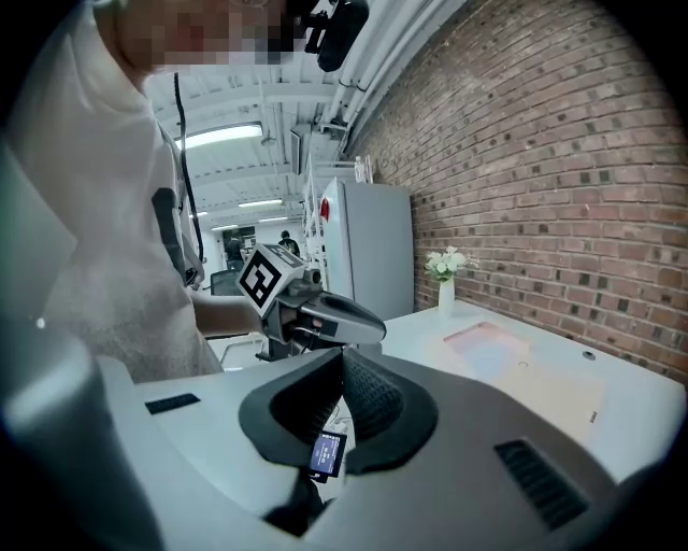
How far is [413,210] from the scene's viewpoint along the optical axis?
1.149 metres

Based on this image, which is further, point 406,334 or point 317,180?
point 317,180

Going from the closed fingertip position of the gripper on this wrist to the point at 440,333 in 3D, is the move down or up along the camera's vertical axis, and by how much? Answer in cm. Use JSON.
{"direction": "down", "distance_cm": 19.6}

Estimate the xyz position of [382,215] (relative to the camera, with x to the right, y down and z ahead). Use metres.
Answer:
(0.240, -0.370, 1.015)

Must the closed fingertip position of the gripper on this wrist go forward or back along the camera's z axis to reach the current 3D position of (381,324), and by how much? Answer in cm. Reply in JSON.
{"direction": "forward", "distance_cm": 8.0}

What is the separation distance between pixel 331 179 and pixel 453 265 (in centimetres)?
138.4

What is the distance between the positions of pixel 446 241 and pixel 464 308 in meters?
0.418

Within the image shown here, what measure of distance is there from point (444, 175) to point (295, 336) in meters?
1.125

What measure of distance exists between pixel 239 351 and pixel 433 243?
239.0 cm

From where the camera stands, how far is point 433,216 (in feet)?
3.181

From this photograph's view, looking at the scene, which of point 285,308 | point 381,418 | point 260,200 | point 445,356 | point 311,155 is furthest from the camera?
point 260,200

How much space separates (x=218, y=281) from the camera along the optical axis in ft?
5.129

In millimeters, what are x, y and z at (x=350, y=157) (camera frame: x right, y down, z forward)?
(81, -1671, 2077)

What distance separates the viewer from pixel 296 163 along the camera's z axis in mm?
2443

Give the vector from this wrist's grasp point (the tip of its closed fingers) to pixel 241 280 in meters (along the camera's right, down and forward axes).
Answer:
(-0.124, -0.043, 0.077)

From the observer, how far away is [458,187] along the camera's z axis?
742mm

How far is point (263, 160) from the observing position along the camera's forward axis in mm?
2607

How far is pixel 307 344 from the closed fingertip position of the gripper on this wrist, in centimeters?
10.9

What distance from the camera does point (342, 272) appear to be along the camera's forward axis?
1.033 m

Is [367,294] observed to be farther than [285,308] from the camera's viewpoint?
Yes

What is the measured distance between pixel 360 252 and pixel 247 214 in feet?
14.596

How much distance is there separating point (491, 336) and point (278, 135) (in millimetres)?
3160

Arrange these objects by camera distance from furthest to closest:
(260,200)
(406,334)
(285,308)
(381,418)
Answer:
(260,200), (406,334), (285,308), (381,418)

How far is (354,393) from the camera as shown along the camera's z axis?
0.092m

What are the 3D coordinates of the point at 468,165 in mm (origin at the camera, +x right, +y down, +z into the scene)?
(650, -568, 643)

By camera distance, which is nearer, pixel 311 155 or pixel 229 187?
pixel 311 155

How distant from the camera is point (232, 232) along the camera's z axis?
4.019 meters
